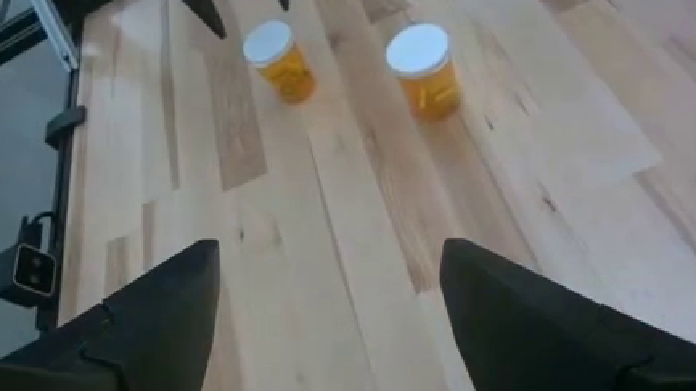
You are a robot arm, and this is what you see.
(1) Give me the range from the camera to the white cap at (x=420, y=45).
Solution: About 14.6 inches
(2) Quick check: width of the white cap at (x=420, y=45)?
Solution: About 1.8 inches
